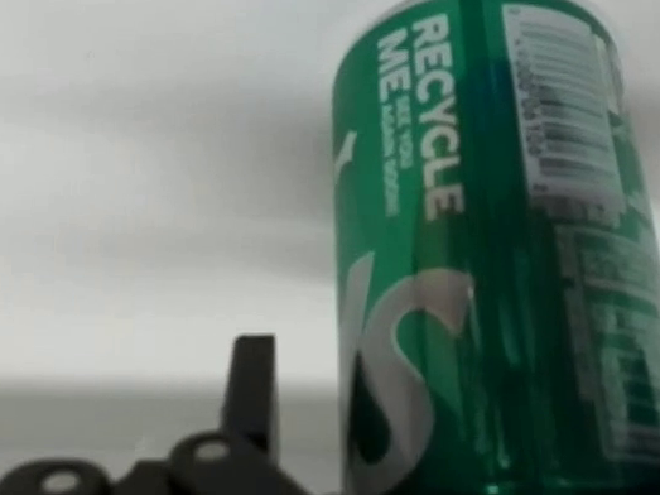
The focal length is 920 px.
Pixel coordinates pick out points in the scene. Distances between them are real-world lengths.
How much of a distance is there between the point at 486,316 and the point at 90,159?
0.392 ft

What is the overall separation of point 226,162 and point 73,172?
0.038m

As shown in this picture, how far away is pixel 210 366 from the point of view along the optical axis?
0.333 metres

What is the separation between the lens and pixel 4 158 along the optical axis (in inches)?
8.63

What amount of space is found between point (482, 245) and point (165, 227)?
0.408 ft

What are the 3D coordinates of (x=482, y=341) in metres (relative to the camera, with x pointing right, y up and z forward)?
(0.023, -0.014, 0.138)

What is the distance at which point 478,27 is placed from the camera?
165 mm

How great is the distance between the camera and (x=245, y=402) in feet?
0.439

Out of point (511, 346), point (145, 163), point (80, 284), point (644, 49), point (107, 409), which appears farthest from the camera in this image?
point (107, 409)

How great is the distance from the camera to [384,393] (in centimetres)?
14.3

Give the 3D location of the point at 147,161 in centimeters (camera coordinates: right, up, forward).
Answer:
(-4.4, 2.1, 22.1)

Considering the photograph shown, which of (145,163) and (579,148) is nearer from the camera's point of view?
(579,148)

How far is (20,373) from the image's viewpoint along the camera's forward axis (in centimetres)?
33.6

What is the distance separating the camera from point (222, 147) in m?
0.218

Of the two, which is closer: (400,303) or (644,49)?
(400,303)

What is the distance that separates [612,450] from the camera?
130 millimetres

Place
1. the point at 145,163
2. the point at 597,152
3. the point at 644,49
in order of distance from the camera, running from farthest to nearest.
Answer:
the point at 145,163, the point at 644,49, the point at 597,152

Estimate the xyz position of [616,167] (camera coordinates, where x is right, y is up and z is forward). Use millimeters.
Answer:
(48, 13, 158)

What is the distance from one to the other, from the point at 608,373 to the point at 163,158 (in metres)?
0.123

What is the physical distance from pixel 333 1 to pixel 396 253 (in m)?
0.056

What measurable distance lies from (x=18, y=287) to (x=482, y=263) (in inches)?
7.07

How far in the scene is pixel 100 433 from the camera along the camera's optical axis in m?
0.397
